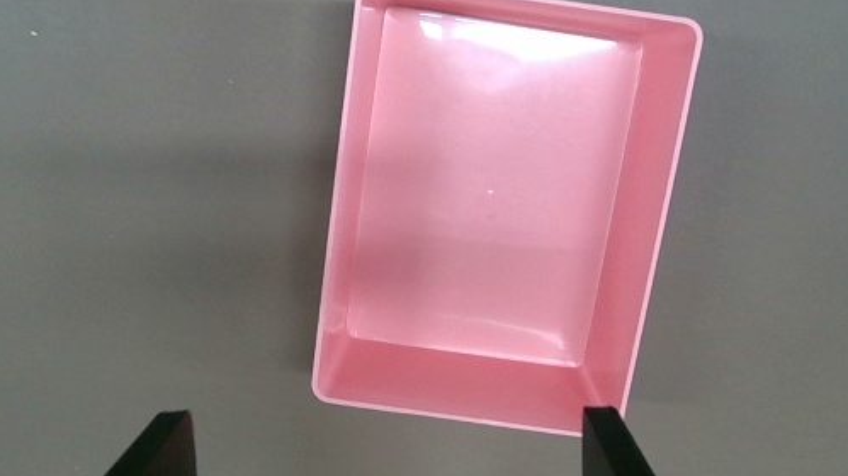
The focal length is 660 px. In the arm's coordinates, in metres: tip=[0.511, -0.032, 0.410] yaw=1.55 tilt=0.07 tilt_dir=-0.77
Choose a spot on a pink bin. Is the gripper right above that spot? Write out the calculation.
Pink bin: pixel (514, 124)
Spot straight below the gripper: (436, 170)
Gap right in the picture: about 0.066 m
Gap up in the picture: about 0.038 m
Picture right, in the arm's axes = (cos(yaw), sin(yaw)) = (cos(1.55), sin(1.55)) = (0.021, 1.000)
Picture up, in the arm's axes = (-sin(yaw), cos(yaw)) = (-1.000, 0.021)
Move = gap right * picture right + gap up * picture up = 0.066 * (0.021, 1.000) + 0.038 * (-1.000, 0.021) = (-0.037, 0.067) m
Goal = tip + move = (0.511, -0.032) + (-0.037, 0.067) = (0.474, 0.035) m
Length of the move = sqrt((-0.037)^2 + 0.067^2) = 0.077 m
Lined up (within 0.02 m)? 0.077 >= 0.02, so no
